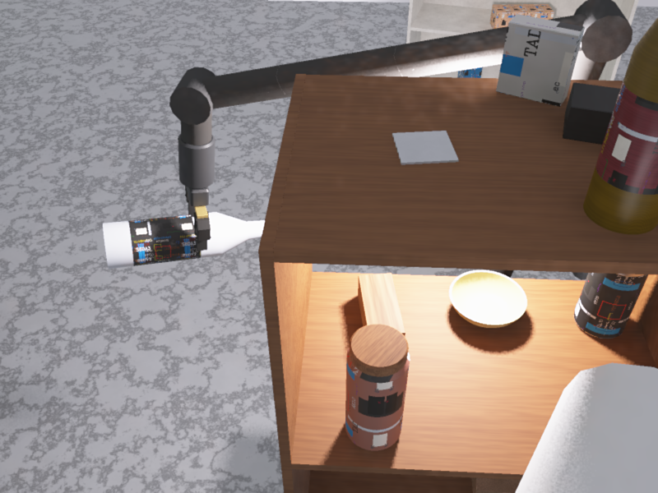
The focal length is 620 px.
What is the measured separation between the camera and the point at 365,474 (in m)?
1.031

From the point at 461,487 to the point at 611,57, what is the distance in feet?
2.242

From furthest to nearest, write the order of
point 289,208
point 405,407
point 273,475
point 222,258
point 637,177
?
point 222,258
point 273,475
point 405,407
point 289,208
point 637,177

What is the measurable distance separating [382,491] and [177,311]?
1599mm

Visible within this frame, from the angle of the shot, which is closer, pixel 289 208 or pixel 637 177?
pixel 637 177

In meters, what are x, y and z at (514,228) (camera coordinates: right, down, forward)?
(0.153, -0.015, 0.514)

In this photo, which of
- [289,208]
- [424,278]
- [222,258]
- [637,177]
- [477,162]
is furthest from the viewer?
[222,258]

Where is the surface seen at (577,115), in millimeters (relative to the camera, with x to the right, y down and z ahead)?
(239, -126, 600)

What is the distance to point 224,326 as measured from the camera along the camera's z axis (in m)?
2.383

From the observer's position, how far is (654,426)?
1.121ft

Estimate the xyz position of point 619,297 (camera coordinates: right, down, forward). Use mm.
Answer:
(364, 63, 781)

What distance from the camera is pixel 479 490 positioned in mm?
973

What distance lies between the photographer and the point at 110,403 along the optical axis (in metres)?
2.121

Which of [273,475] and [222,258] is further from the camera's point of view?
[222,258]

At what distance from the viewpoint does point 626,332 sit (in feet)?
2.772

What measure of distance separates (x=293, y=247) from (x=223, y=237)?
0.577m

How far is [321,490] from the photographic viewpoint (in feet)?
3.312

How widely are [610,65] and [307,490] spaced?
189.0cm

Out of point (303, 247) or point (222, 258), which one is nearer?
point (303, 247)

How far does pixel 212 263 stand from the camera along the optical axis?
2657mm

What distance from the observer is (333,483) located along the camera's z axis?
3.343 ft

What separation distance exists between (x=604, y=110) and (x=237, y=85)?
48.2cm

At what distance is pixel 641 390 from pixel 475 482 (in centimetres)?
68.8
